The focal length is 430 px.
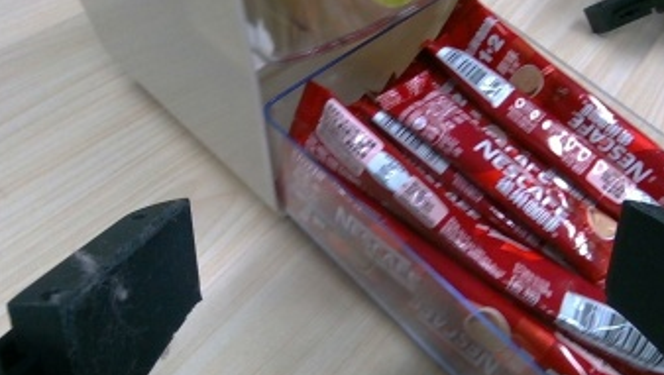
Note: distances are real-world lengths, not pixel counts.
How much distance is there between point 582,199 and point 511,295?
0.064m

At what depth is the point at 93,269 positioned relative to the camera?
6.3cm

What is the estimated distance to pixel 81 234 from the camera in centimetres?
21.3

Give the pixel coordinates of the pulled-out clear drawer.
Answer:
(380, 273)

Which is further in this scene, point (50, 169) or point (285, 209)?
point (50, 169)

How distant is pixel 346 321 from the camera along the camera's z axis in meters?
0.190

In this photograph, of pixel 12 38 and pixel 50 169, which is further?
pixel 12 38

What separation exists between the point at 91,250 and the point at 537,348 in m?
0.117

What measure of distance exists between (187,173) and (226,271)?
6.3 cm

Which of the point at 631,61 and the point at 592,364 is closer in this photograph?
the point at 592,364

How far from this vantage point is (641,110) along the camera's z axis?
27.0 centimetres

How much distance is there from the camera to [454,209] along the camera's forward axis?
140mm

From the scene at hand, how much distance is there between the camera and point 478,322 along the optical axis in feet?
0.417

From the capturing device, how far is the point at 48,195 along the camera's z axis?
22.5 cm

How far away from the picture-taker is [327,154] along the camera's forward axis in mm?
153

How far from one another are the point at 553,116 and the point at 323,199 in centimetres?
10.2

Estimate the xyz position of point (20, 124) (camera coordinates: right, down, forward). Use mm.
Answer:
(-175, -36, 252)

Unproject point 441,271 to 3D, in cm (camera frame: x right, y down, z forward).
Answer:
(3.5, 2.7, 13.4)

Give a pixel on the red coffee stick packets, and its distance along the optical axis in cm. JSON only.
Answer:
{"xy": [496, 160], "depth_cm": 14.6}
